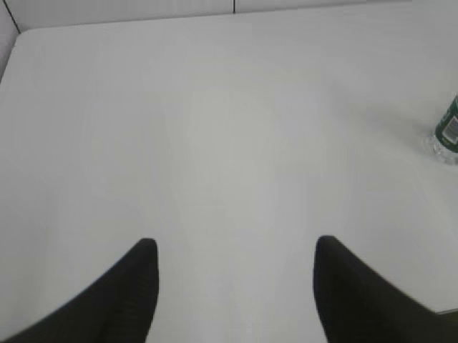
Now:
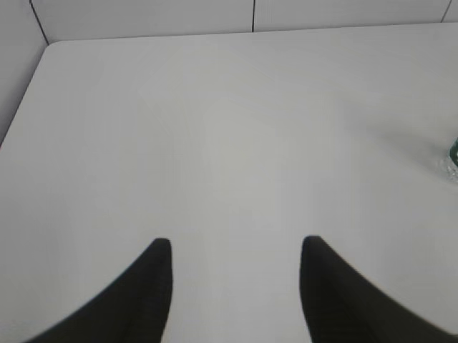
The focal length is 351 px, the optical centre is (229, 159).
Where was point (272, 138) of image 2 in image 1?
[260, 125]
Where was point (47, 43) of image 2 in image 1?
[18, 32]
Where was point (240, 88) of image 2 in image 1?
[225, 73]
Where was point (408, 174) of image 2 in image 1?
[396, 156]
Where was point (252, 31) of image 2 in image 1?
[234, 12]
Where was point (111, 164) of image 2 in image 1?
[97, 158]
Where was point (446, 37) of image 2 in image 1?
[428, 14]
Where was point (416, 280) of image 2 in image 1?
[407, 260]
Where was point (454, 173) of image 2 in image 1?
[439, 152]
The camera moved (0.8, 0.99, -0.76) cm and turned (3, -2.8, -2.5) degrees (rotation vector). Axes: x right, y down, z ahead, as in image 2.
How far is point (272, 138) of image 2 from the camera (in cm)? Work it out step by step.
In image 1: (260, 125)
Lens distortion: small
With the camera's turn undone = (260, 125) rotated by (-3, 2.8, 2.5) degrees = (278, 145)
Disparity in y = 145 - 138 = 7 px, too small to triangulate
Depth ≈ 50.7 cm
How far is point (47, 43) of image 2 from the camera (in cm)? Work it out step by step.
In image 1: (18, 32)
Lens distortion: small
With the camera's turn undone = (18, 32) rotated by (-3, 2.8, 2.5) degrees = (49, 47)
Disparity in y = 47 - 43 = 4 px, too small to triangulate
Depth ≈ 69.8 cm
